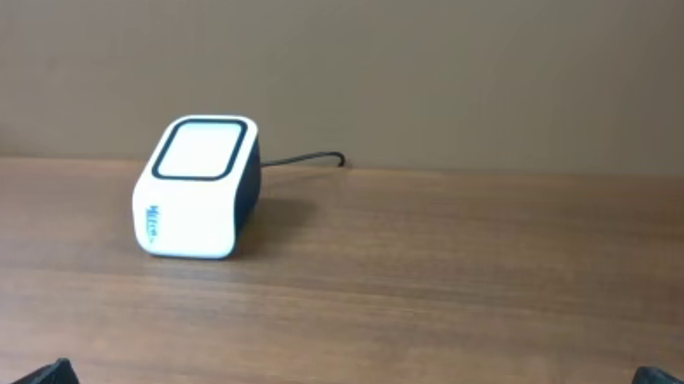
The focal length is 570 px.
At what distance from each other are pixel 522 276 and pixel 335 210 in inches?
7.49

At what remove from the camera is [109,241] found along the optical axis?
1.698 ft

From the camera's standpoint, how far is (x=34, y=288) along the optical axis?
45.4 cm

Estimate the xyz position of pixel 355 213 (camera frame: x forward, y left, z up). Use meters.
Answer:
(0.548, -0.013, -0.021)

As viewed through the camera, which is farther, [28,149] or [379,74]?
[28,149]

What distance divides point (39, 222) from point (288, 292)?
0.283 meters

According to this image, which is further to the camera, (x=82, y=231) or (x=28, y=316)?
(x=82, y=231)

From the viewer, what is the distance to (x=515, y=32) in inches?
21.74

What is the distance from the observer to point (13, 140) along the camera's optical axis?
0.709 meters

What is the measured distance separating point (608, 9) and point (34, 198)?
611 mm

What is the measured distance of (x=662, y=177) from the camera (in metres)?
0.593

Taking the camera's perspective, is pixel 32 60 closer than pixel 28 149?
Yes

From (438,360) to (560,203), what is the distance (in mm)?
259

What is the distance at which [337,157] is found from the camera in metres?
0.647

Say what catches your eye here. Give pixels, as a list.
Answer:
- thin cable (306, 157)

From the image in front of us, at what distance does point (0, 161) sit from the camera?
27.68 inches

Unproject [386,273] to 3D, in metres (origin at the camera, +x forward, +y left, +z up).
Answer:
(0.455, -0.036, -0.065)

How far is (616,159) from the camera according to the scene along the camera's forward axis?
59.3cm
